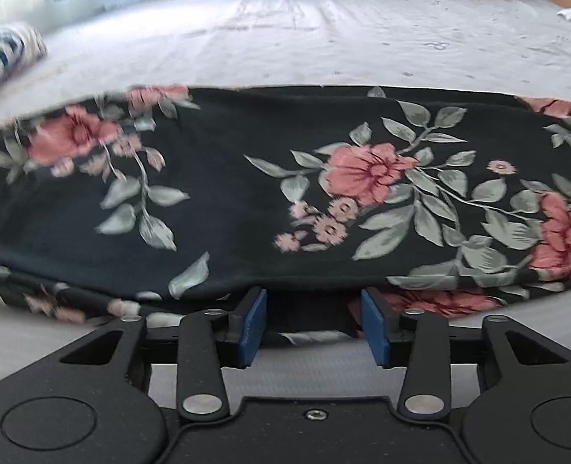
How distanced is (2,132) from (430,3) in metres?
1.06

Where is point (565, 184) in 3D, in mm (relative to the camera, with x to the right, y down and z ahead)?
(207, -31, 223)

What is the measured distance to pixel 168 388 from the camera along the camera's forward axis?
0.477ft

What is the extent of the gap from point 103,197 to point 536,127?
0.36 meters

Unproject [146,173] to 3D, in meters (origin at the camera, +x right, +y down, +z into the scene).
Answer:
(-0.104, -0.041, 0.265)

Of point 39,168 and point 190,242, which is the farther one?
point 39,168

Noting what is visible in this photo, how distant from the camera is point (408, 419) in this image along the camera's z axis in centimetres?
5.7

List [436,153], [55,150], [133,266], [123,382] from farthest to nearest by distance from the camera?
[55,150] → [436,153] → [133,266] → [123,382]

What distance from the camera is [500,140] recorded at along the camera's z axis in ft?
0.89

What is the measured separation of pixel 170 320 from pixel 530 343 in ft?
0.50

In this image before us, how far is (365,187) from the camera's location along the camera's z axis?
238 millimetres

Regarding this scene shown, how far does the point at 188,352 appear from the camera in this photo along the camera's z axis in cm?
8.1

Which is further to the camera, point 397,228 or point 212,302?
point 397,228

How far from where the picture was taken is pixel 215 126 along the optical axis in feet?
0.96

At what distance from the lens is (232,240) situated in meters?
0.21

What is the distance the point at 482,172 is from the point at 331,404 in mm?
234

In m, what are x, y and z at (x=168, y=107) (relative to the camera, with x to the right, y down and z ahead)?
(-0.106, -0.109, 0.315)

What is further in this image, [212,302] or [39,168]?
[39,168]

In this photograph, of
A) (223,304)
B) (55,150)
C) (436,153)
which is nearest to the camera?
(223,304)

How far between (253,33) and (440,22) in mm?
411

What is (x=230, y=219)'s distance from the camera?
0.22 meters

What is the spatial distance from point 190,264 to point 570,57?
0.76m

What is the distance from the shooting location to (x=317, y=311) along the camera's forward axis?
0.574 feet
